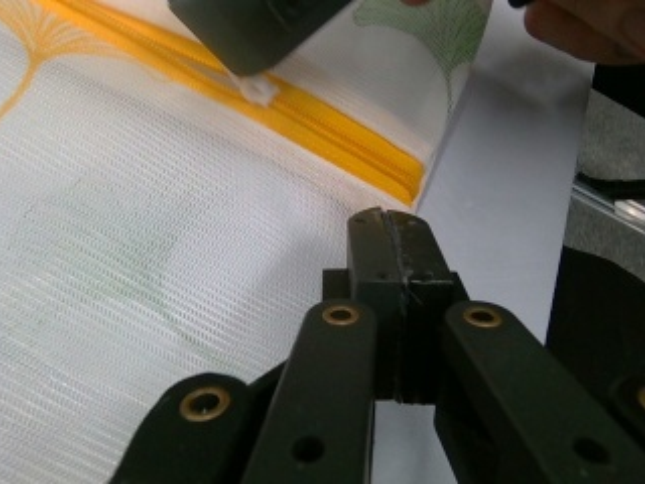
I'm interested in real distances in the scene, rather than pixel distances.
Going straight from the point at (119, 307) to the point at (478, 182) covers 4.1 inches.
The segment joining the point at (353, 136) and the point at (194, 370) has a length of 3.0 inches.
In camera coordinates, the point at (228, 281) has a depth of 3.9 inches.
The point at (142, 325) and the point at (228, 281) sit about 0.8 inches from each other.
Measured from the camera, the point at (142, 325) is 3.6 inches away.
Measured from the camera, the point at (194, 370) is 3.6 inches away.
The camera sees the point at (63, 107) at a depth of 4.4 inches.
